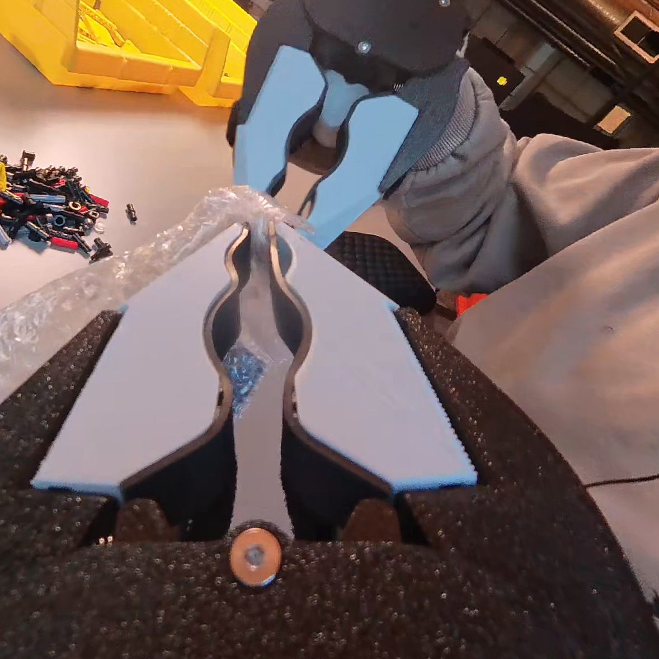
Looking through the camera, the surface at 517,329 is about 38.0 cm away.
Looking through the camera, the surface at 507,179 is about 41.4 cm away.
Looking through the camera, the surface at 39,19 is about 34.8 cm away.
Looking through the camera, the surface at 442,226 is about 40.8 cm away.
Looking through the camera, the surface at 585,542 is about 6.7 cm away.
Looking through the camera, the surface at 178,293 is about 9.7 cm away.
